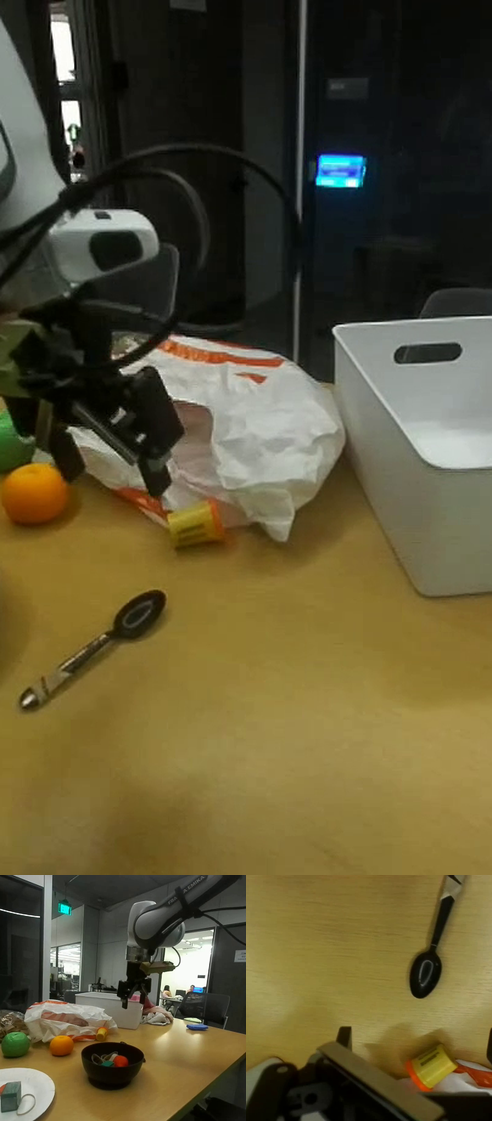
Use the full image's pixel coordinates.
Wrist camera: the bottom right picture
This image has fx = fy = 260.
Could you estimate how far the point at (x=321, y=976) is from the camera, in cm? 34.2 cm
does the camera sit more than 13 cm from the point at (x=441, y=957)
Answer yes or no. Yes
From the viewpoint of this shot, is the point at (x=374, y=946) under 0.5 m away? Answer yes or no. Yes
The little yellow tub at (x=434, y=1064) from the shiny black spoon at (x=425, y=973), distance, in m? 0.124 m
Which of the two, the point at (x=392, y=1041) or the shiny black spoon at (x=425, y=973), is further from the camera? The point at (x=392, y=1041)
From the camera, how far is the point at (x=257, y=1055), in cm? 42.9 cm
